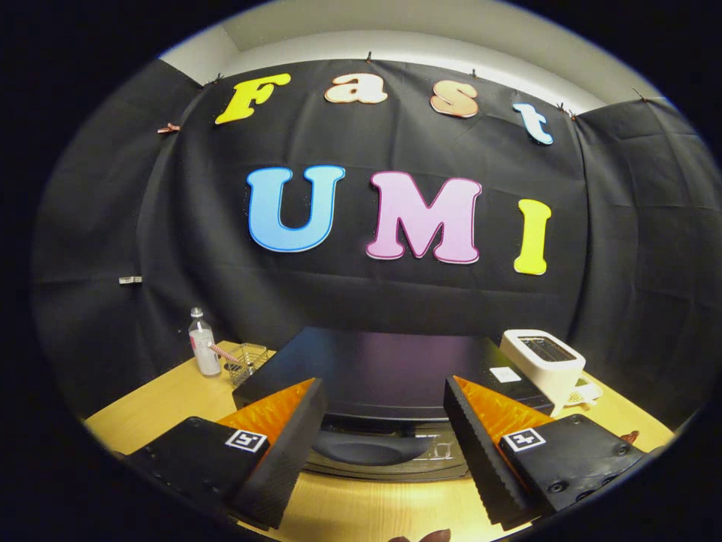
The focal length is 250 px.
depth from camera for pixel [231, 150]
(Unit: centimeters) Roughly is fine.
Depth: 71 cm.
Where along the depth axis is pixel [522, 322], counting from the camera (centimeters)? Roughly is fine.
74 cm, roughly.
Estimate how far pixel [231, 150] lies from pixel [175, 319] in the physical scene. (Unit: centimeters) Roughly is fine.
72 cm or so.
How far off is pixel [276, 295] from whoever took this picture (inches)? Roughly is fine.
29 in.
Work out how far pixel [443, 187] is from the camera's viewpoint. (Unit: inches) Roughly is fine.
29 in or so.
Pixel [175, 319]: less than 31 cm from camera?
No
